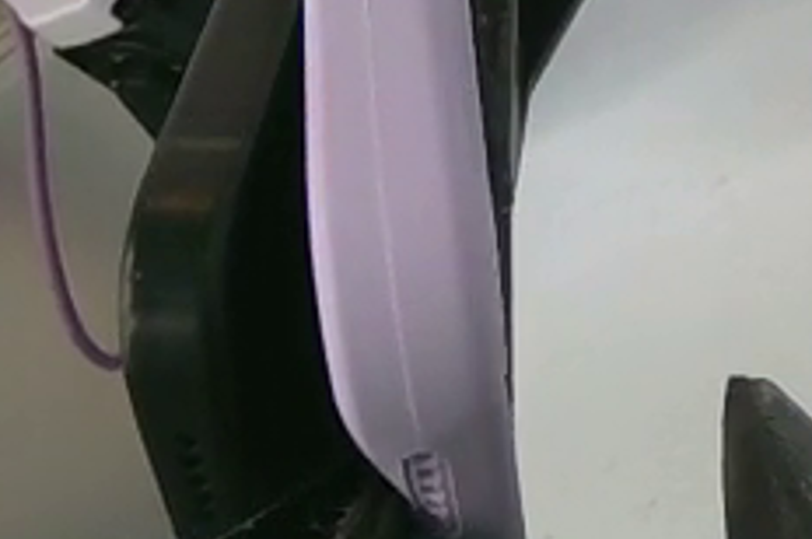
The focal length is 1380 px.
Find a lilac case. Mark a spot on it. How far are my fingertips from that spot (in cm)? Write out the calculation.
Where the fingertips would meet: at (588, 398), depth ≈ 14.9 cm
Lilac case: at (411, 288), depth ≈ 11.2 cm
Forward = object depth - fingertip depth = 11.2 - 14.9 = -3.7 cm
Right of the fingertips ≈ -1.4 cm
Down from the fingertips ≈ -1.3 cm
Straight-line distance = √(forward² + right² + down²) = √((-3.7)² + (-1.4)² + (-1.3)²) = 4.2 cm
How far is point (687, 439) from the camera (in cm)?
44.7
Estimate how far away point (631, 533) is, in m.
0.443
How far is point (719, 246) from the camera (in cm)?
48.0
